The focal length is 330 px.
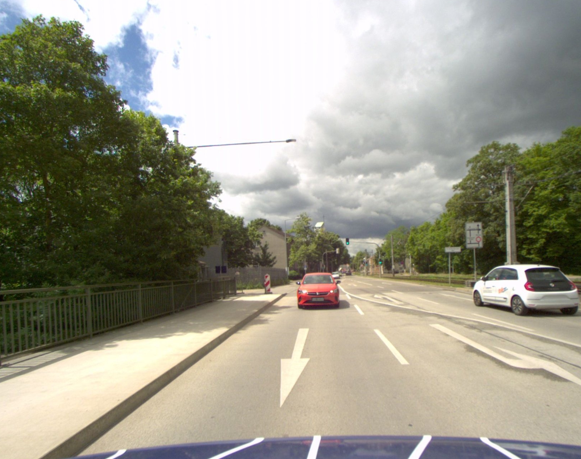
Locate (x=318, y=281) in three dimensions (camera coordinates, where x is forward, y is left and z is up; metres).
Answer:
(14.80, -1.35, -2.40)

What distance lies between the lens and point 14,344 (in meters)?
5.71

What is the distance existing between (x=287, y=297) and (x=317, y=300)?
717 centimetres

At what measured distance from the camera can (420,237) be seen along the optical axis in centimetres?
7402

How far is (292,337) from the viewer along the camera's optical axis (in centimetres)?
783

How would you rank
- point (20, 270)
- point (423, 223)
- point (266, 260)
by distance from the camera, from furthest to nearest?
point (423, 223) > point (266, 260) > point (20, 270)

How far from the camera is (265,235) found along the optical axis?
72.8 meters

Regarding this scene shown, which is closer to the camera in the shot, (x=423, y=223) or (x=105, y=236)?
(x=105, y=236)

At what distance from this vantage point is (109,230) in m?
10.3

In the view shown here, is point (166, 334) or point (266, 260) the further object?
point (266, 260)

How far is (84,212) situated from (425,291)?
18521 mm

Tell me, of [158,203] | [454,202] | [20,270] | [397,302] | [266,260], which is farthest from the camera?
[266,260]

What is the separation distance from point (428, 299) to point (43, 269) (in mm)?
15305

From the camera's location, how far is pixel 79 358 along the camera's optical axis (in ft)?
20.6

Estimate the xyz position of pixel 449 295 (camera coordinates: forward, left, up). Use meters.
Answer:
(16.85, -8.78, -3.61)

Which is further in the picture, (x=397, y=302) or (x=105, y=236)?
(x=397, y=302)

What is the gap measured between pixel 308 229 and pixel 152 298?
59.4m

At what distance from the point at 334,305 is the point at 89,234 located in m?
9.29

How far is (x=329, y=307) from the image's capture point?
13978mm

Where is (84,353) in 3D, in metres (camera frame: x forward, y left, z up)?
(6.61, 4.09, -2.50)

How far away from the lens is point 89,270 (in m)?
10.3

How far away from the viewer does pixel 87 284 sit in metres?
8.80

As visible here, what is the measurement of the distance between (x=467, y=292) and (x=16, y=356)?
1949cm
